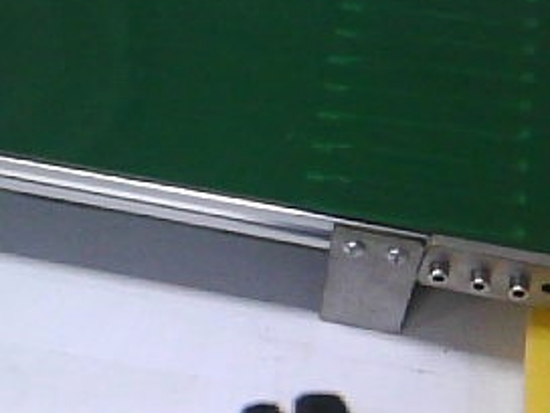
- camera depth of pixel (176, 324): 40.3 centimetres.
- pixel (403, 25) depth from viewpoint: 40.2 centimetres.
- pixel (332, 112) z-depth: 37.6 centimetres.
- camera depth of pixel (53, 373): 38.9 centimetres.
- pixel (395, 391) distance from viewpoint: 38.9 centimetres.
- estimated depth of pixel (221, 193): 35.3 centimetres.
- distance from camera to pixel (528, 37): 40.1 centimetres.
